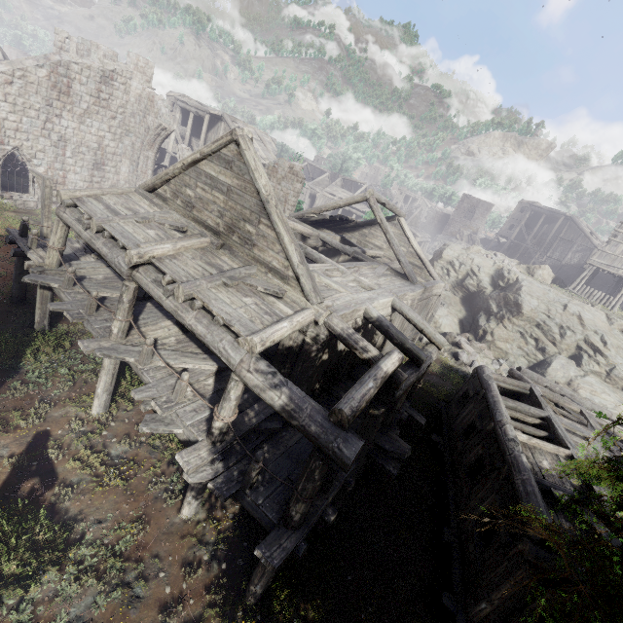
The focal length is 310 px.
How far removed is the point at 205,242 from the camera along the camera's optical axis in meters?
9.31

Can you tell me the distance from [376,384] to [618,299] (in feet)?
103

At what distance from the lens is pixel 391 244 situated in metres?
16.0

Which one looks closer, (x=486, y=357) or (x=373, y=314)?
(x=373, y=314)

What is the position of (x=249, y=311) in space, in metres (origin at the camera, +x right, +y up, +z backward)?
(-1.47, 0.01, -7.39)

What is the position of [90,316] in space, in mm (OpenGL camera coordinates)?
(-6543, -158, -9203)

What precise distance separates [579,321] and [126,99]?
36.3 metres

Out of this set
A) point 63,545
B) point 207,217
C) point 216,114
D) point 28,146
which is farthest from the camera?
point 216,114

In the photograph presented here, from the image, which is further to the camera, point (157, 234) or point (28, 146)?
point (28, 146)

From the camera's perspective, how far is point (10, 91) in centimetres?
1802

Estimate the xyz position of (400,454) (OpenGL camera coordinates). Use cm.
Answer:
(239, -383, -837)

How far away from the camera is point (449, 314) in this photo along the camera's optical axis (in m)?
26.1

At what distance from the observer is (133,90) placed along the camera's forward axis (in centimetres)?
2248

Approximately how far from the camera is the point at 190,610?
643 centimetres

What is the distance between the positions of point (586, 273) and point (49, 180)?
3799cm

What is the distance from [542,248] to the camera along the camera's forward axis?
4450cm

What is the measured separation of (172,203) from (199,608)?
11140 millimetres

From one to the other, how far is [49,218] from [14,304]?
3.97 metres

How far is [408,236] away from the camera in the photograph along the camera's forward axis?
20.0m

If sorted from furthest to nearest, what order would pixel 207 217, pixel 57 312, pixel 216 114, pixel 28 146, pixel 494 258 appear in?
pixel 216 114 > pixel 494 258 > pixel 28 146 > pixel 57 312 > pixel 207 217

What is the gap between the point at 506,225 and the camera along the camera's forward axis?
48938mm

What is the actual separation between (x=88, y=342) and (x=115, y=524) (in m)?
4.48

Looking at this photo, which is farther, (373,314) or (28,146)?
(28,146)
